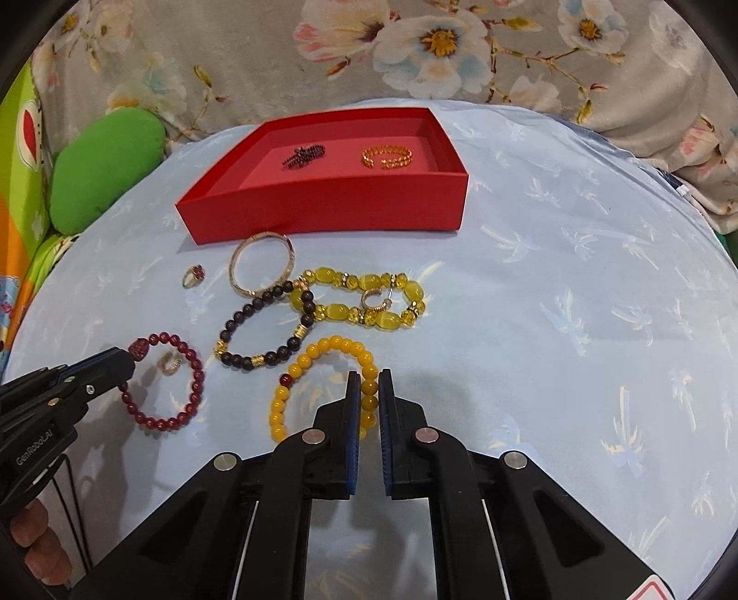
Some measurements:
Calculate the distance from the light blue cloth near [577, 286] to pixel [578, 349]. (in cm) 5.7 cm
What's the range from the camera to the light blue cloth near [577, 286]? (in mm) 170 mm
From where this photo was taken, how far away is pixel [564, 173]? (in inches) 11.3 in
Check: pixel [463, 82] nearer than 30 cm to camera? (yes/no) No
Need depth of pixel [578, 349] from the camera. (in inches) 5.5 in
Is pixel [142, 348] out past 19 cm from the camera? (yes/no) No
